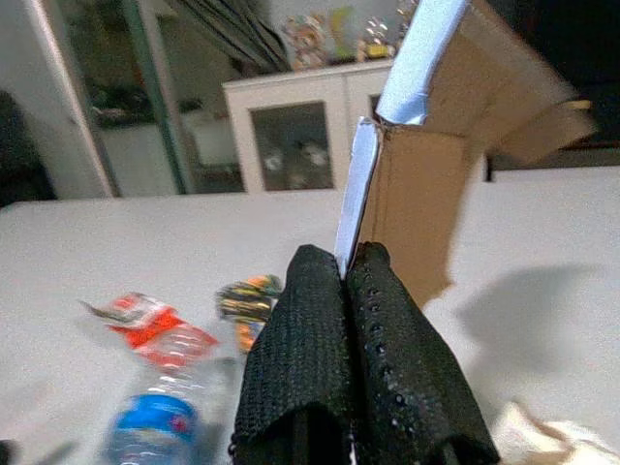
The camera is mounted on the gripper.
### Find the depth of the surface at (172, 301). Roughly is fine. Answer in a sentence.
From the viewpoint of this photo, the surface at (172, 301) is 0.43 m away.

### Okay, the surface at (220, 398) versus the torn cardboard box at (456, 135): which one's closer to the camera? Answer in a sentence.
Between the surface at (220, 398) and the torn cardboard box at (456, 135), the lens is nearest to the torn cardboard box at (456, 135).

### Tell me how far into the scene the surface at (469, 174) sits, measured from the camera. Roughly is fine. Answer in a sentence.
Along the camera's viewing axis, the surface at (469, 174) is 0.17 m out.

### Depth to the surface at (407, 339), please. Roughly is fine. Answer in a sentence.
In this image, the depth of the surface at (407, 339) is roughly 0.06 m.

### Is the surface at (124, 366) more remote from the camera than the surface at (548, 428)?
Yes

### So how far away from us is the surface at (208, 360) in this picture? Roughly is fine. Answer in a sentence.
The surface at (208, 360) appears at a camera distance of 0.33 m.

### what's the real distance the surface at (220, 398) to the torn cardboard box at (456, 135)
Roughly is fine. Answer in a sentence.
Going straight from the surface at (220, 398) to the torn cardboard box at (456, 135) covers 0.24 m.

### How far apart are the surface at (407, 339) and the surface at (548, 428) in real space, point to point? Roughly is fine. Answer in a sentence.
The segment joining the surface at (407, 339) and the surface at (548, 428) has a length of 0.20 m.

